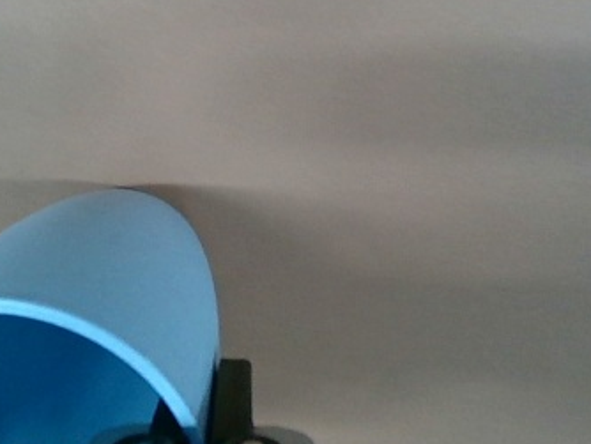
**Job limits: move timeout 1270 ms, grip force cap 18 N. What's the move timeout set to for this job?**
1270 ms

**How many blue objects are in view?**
There is one blue object.

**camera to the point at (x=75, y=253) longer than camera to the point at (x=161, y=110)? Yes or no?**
No.

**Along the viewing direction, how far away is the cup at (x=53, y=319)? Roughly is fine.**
12 cm.

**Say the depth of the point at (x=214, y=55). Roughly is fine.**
20 cm.

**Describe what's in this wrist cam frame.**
A blue, rounded, hollow cup-like object sits at the lower left beside a dark gripper part, in front of a plain greyish-beige surface.

